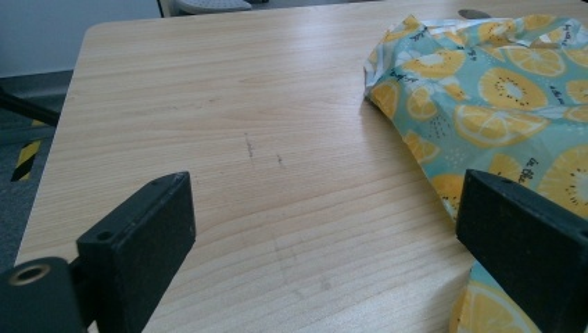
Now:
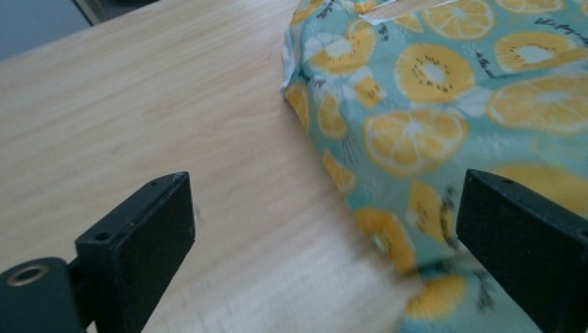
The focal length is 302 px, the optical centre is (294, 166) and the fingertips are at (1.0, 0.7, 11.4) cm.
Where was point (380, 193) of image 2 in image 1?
[462, 162]
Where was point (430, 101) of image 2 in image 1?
[510, 108]
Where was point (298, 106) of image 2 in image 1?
[385, 97]
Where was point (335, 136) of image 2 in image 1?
[423, 116]
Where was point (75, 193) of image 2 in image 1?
[173, 122]
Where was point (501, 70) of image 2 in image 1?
[571, 100]
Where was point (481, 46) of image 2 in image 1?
[554, 82]
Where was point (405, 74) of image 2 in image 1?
[488, 87]
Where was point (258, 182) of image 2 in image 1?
[336, 151]
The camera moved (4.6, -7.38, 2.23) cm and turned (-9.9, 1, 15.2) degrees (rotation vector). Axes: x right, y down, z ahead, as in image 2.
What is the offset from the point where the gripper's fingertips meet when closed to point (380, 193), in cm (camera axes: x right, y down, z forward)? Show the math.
In image 1: (462, 162)
Lens distortion: small
With the camera's turn undone = (462, 162) rotated by (9.9, -1, -15.2) degrees = (446, 65)
Disparity in y = 65 - 193 = -128 px
Pixels from centre = 65 - 166 = -101 px
Depth = (focal length * move down - pixels from centre * move ahead) / disparity = (302 * (-7.38) - (-101) * 2.23) / (-128) = (-2228.76 - (-225.23)) / (-128) = -2003.53 / (-128) = 15.7 cm
Right of the camera = (x - centre x) * depth / focal length = (380 - 294) * 15.7 / 302 = 4.5 cm
Down from the camera = (y - centre y) * depth / focal length = (193 - 166) * 15.7 / 302 = 1.4 cm
Offset = (right, down, depth) - fingertips = (4.5, 1.4, 15.7) - (1.0, 0.7, 11.4) = (3.5, 0.7, 4.3) cm
Between the fingers? no
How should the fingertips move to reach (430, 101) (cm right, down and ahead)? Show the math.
In image 1: (510, 108)
Lens distortion: small
With the camera's turn undone = (510, 108) rotated by (9.9, -1, -15.2) degrees = (485, -5)
Disparity in y = -5 - 101 = -106 px
Pixels from centre = -5 - 166 = -171 px
Depth = (focal length * move down - pixels from centre * move ahead) / disparity = (302 * (-7.38) - (-171) * 2.23) / (-106) = (-2228.76 - (-381.33)) / (-106) = -1847.43 / (-106) = 17.4 cm
Right of the camera = (x - centre x) * depth / focal length = (430 - 294) * 17.4 / 302 = 7.8 cm
Down from the camera = (y - centre y) * depth / focal length = (101 - 166) * 17.4 / 302 = -3.7 cm
Offset = (right, down, depth) - fingertips = (7.8, -3.7, 17.4) - (1.0, 0.7, 11.4) = (6.8, -4.4, 6.0) cm
Between the fingers? no
